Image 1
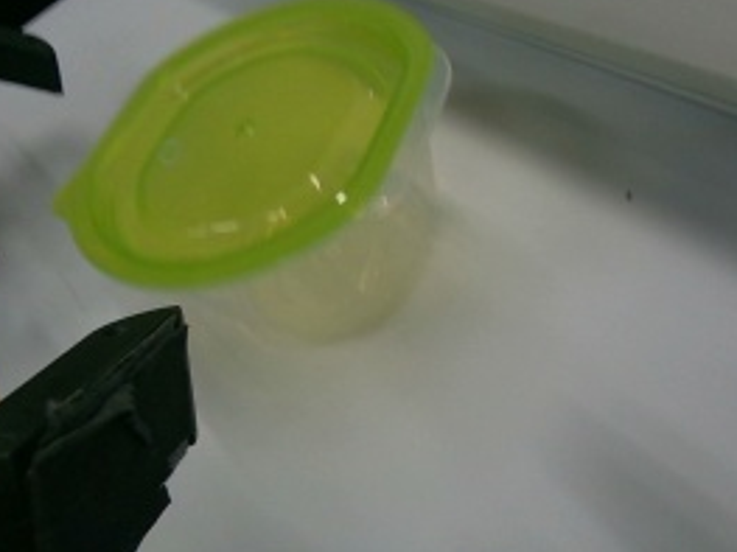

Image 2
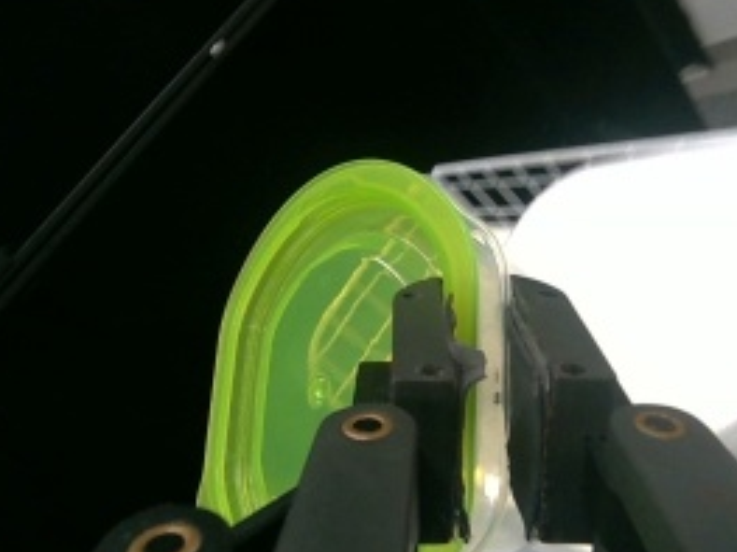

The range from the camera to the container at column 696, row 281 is 171 mm.
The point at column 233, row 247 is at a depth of 1171 mm.
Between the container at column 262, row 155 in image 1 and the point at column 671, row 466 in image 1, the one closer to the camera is the point at column 671, row 466 in image 1.
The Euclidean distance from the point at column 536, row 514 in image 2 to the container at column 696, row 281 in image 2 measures 119 mm.
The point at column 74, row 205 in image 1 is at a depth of 172 mm.
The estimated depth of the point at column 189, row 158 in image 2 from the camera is 1115 mm.
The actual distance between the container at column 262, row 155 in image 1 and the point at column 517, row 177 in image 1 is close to 86 mm.
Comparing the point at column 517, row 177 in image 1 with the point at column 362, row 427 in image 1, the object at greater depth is the point at column 517, row 177 in image 1.
